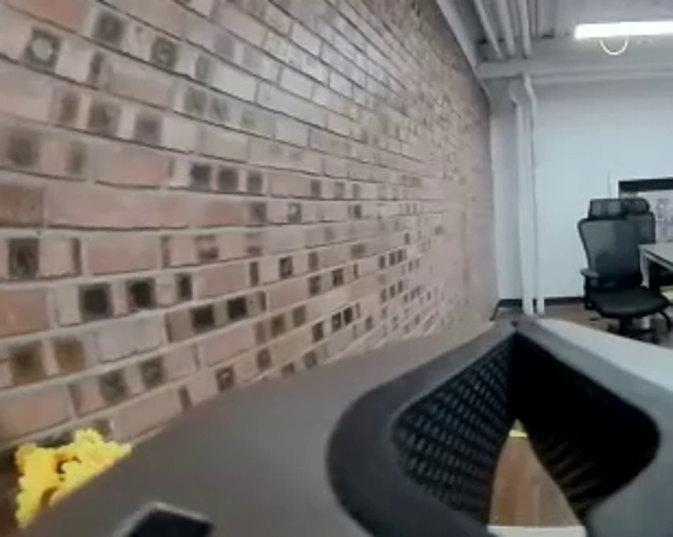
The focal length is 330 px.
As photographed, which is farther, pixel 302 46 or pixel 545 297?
pixel 545 297

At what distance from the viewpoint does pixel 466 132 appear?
84.34 inches

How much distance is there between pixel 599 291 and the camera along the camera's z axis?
5.885ft

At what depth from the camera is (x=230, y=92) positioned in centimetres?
61.8

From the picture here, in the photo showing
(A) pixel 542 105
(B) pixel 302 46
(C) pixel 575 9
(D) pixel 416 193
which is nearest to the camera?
(B) pixel 302 46

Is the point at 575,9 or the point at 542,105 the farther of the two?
the point at 542,105

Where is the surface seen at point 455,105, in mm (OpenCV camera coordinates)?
(709, -1046, 1887)

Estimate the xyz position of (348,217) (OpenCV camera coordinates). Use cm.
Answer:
(3.0, -14.5, 99.4)

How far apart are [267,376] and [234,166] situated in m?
0.422

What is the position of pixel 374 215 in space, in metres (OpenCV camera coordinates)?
(0.119, -0.173, 1.120)

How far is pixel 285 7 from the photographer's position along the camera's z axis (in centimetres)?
66.2

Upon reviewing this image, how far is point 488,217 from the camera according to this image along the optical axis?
110.04 inches

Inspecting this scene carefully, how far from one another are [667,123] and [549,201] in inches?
59.47

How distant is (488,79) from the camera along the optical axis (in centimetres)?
248.1

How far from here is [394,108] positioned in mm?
1175

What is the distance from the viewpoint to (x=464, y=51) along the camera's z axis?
78.55 inches

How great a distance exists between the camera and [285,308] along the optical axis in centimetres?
81.4

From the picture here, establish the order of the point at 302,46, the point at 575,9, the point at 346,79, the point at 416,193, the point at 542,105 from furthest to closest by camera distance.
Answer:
the point at 542,105, the point at 575,9, the point at 416,193, the point at 346,79, the point at 302,46

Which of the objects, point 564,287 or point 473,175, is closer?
point 473,175

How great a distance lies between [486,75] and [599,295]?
2153 millimetres

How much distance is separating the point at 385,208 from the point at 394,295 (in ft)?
1.055

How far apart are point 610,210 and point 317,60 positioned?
7.346 feet

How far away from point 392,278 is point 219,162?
30.46 inches
